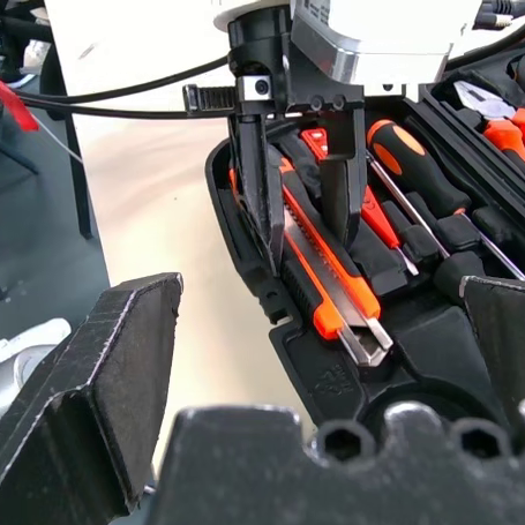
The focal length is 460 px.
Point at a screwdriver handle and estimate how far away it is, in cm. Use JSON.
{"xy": [411, 166], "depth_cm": 26.5}
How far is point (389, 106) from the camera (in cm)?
30.2
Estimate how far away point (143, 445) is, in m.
0.07
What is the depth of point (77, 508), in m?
0.06
